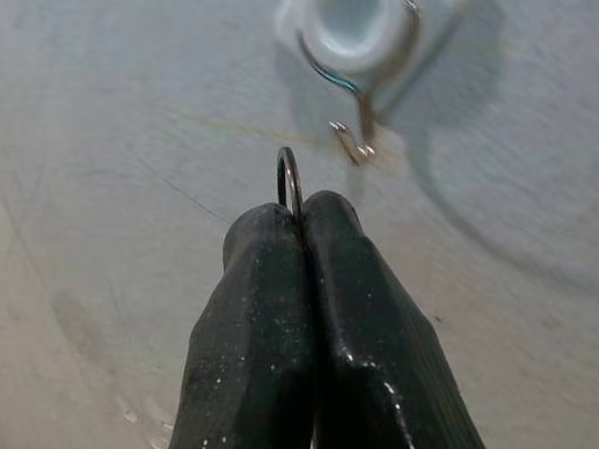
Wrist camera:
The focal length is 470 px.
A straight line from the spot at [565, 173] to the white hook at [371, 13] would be 6 cm long.
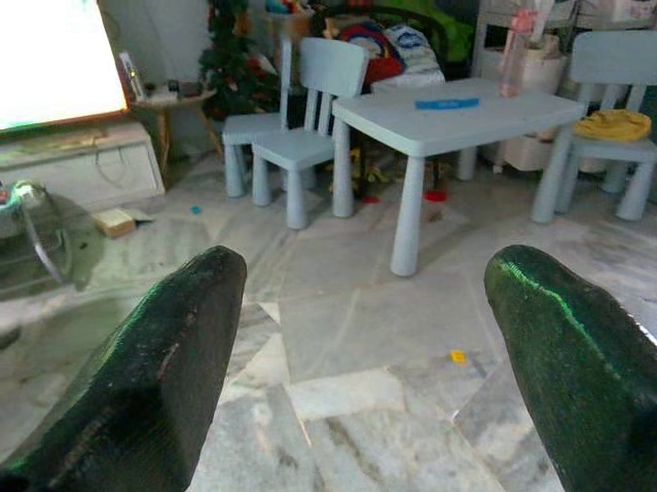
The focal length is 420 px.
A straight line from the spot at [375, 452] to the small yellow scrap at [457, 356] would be 34 cm long.
